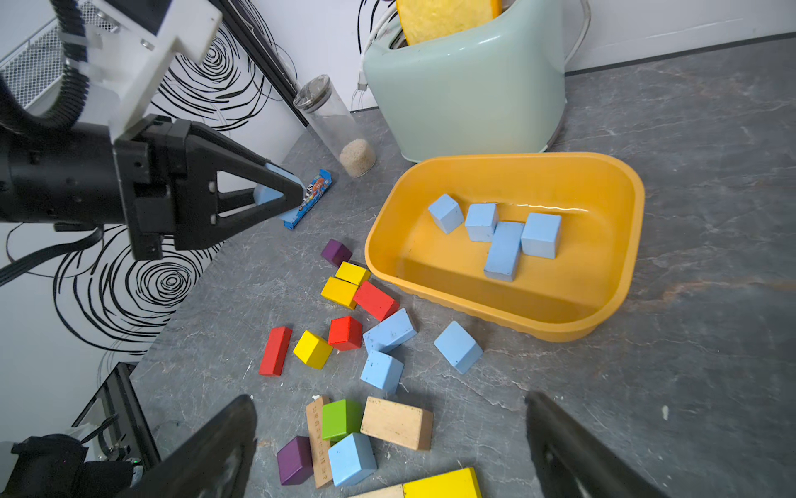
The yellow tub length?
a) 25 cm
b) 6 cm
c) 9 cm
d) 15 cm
a)
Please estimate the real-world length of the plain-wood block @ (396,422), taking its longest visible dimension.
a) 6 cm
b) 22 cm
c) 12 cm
a)
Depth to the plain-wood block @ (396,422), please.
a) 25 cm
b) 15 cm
a)
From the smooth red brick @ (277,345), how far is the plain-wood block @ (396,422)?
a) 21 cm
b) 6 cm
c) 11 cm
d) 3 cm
a)
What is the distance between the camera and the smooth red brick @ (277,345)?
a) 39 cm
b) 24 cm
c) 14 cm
a)
